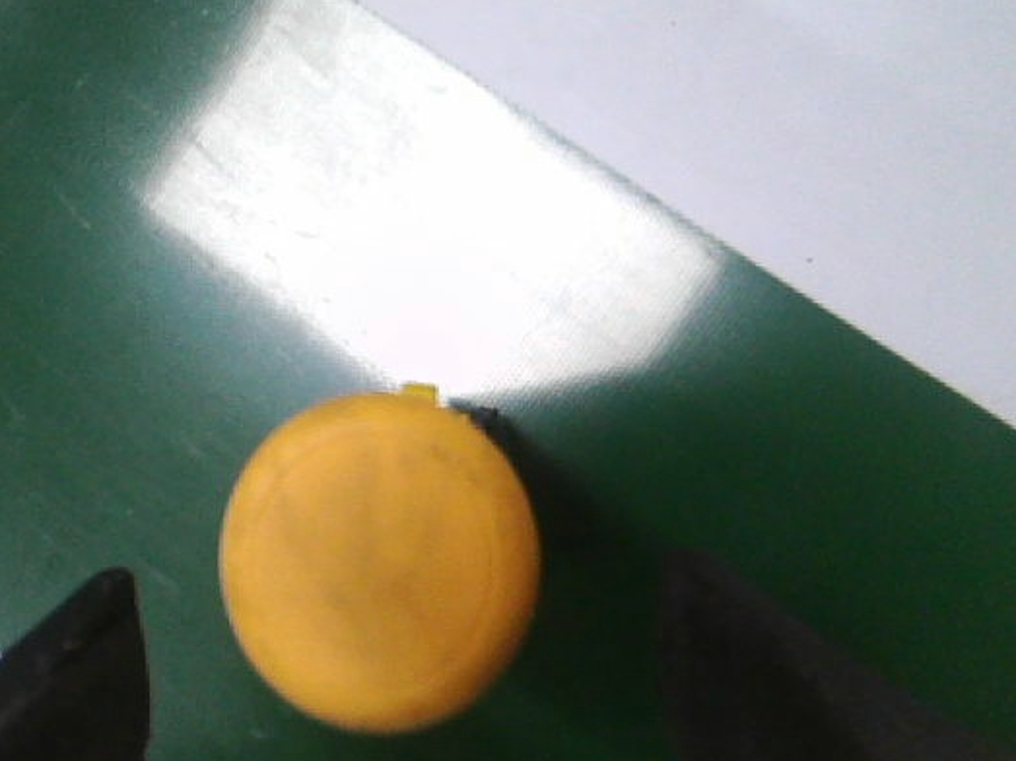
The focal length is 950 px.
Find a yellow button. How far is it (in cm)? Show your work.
Pixel: (383, 560)
Edges: (352, 396), (408, 729)
Size in pixels = √((408 − 352)² + (729 − 396)²) = 338 px
Actual size ≈ 4.2 cm
Depth = focal length × actual size / size in pixels = 950 × 4.2 / 338 = 11.8 cm
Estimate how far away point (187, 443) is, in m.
0.189
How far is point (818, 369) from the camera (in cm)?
17.1
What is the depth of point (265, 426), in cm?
18.7
